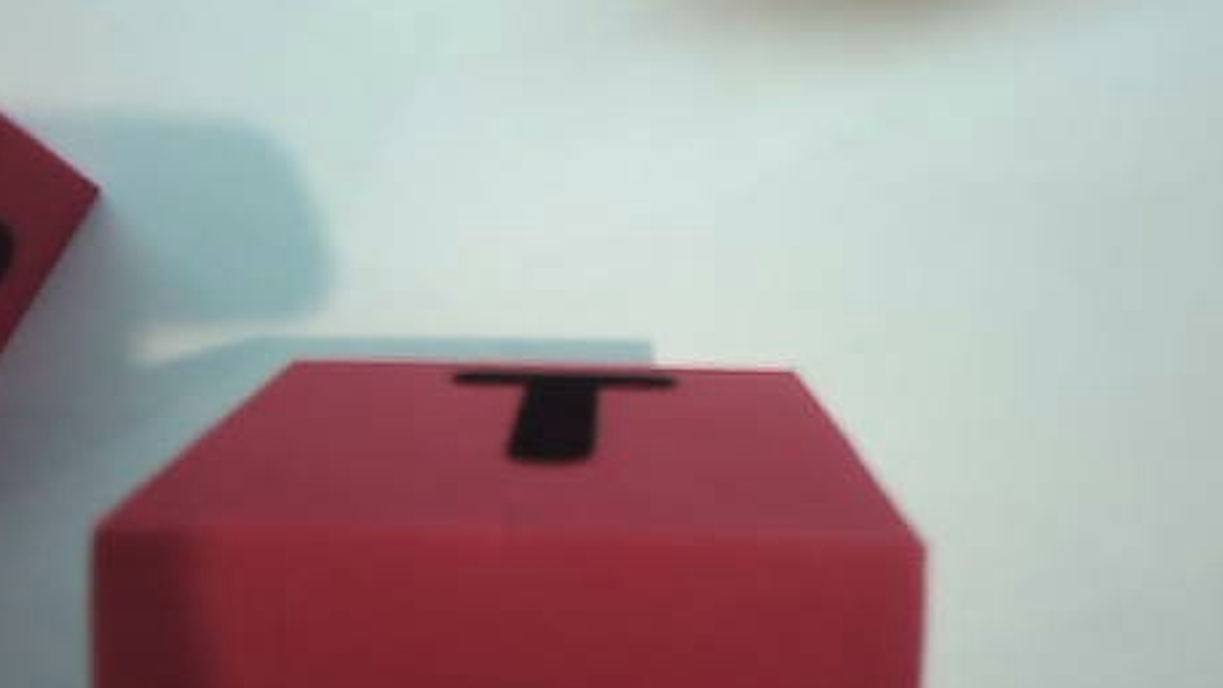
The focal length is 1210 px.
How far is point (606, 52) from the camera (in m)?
0.16
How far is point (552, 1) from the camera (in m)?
0.16
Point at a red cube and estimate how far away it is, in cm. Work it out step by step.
Location: (496, 627)
Edge pixels: (95, 625), (919, 625)
Apparent size = 919 − 95 = 824 px
Physical size ≈ 5.0 cm
Depth = focal length × physical size ÷ apparent size = 1210 × 5.0 ÷ 824 = 7.3 cm
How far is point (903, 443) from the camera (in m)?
0.16
